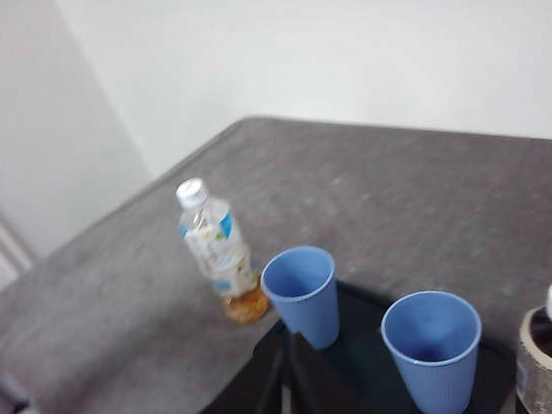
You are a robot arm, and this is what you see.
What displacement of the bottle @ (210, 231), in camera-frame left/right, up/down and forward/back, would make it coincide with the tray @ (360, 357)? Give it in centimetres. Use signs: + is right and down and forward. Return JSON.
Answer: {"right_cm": 16.7, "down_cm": 14.2, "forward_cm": 1.7}
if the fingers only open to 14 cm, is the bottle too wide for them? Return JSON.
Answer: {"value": false}
